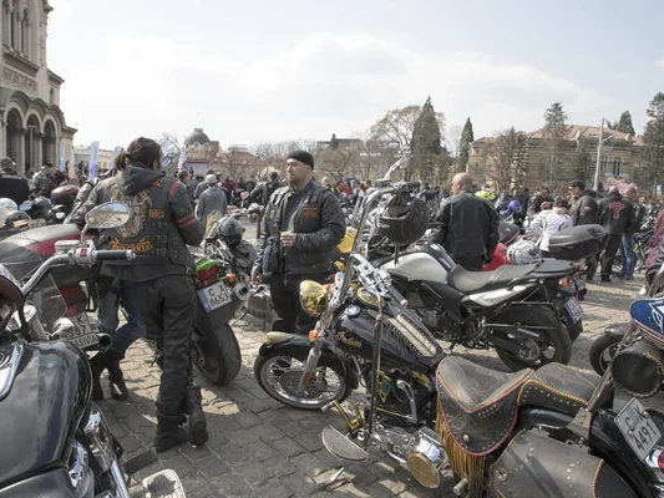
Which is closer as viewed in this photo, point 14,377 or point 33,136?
point 14,377

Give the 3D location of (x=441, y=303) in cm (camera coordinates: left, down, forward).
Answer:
(-98, 48, 459)

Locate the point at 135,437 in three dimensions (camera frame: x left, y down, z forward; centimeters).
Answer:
(132, 126, 340)

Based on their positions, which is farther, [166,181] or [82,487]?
[166,181]

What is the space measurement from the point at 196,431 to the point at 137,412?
801 mm

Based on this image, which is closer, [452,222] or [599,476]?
[599,476]

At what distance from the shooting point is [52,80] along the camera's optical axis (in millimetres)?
41659

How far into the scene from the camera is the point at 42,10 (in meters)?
39.0

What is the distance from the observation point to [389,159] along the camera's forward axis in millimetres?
57696

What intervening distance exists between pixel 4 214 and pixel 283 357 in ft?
9.22

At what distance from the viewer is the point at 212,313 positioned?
380 cm

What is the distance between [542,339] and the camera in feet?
15.1

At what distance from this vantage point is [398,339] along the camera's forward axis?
296 cm

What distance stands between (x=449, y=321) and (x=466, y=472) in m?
2.43

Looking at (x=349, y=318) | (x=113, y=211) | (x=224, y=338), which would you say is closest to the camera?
(x=113, y=211)

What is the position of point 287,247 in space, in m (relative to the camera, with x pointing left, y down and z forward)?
(0.37, -0.02, 4.17)

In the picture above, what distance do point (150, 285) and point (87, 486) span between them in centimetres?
175

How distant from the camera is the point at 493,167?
6043cm

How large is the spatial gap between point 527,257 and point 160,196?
481 cm

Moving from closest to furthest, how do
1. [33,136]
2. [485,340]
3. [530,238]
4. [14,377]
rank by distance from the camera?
[14,377] → [485,340] → [530,238] → [33,136]

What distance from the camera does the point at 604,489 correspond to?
1801 mm

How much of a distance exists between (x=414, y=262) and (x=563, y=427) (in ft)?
8.65

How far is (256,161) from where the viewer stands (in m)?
68.7
